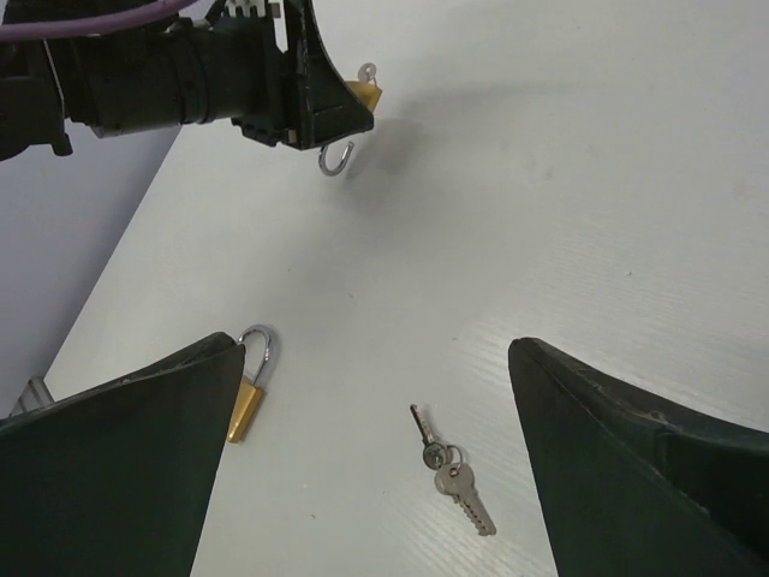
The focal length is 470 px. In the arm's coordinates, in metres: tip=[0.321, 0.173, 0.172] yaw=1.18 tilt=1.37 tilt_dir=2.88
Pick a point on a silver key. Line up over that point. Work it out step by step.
Silver key: pixel (454, 477)
Where the gripper would land: (540, 423)
Gap right in the picture ≈ -0.055 m
Gap up in the picture ≈ -0.027 m
Picture right, in the arm's axes = (cos(yaw), sin(yaw)) = (cos(1.18), sin(1.18)) = (0.381, 0.925)
Picture up, in the arm's axes = (-sin(yaw), cos(yaw)) = (-0.925, 0.381)
Move = gap right · picture right + gap up · picture up = -0.055 · (0.381, 0.925) + (-0.027) · (-0.925, 0.381) = (0.004, -0.061) m
New position = tip + move = (0.321, 0.173) + (0.004, -0.061) = (0.325, 0.112) m
Length of the move = √(0.004² + (-0.061)²) = 0.061 m
Lined up to begin with (within 0.02 m)? 0.061 ≥ 0.02, so no
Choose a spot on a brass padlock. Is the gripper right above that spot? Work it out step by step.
Brass padlock: pixel (252, 387)
Where the gripper would land: (540, 423)
Gap right in the picture ≈ -0.237 m
Gap up in the picture ≈ 0.052 m
Picture right, in the arm's axes = (cos(yaw), sin(yaw)) = (cos(1.18), sin(1.18)) = (0.381, 0.925)
Picture up, in the arm's axes = (-sin(yaw), cos(yaw)) = (-0.925, 0.381)
Move = gap right · picture right + gap up · picture up = -0.237 · (0.381, 0.925) + 0.052 · (-0.925, 0.381) = (-0.138, -0.199) m
New position = tip + move = (0.321, 0.173) + (-0.138, -0.199) = (0.183, -0.026) m
Length of the move = √((-0.138)² + (-0.199)²) = 0.242 m
Lined up (within 0.02 m)? 0.242 ≥ 0.02, so no
